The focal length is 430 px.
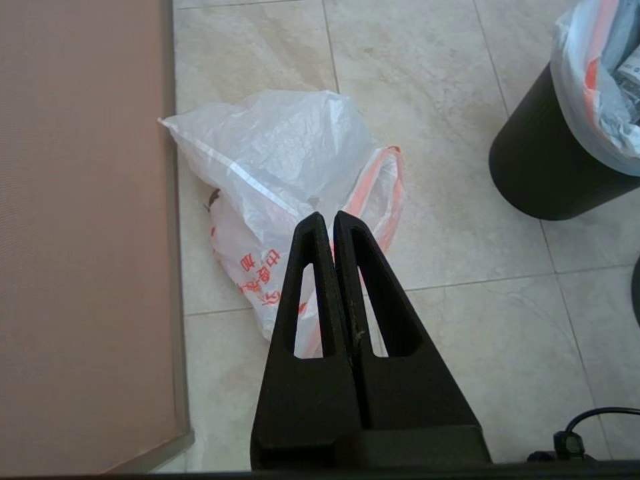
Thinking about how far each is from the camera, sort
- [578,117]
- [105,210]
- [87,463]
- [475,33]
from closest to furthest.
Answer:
[87,463]
[105,210]
[578,117]
[475,33]

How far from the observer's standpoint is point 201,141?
1.877ft

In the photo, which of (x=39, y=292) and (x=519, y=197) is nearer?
(x=39, y=292)

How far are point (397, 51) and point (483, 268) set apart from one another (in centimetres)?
45.7

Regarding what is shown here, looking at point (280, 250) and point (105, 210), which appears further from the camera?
point (280, 250)

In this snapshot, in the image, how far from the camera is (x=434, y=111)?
0.823 m

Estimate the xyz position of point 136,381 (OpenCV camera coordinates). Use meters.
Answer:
(-0.201, 0.154, 0.460)

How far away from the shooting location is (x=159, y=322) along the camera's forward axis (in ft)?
1.751

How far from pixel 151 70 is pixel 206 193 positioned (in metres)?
0.206

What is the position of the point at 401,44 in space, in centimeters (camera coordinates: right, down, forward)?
(15.9, -38.7, 87.7)

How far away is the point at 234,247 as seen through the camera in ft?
1.800

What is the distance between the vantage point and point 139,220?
0.521 meters

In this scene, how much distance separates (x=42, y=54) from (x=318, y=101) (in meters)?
0.335

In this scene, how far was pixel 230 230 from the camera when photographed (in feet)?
1.819

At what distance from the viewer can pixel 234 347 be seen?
63.1 centimetres

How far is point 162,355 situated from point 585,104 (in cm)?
57.0

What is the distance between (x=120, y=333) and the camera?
0.437m

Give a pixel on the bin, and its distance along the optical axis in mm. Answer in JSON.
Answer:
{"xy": [541, 179], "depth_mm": 662}
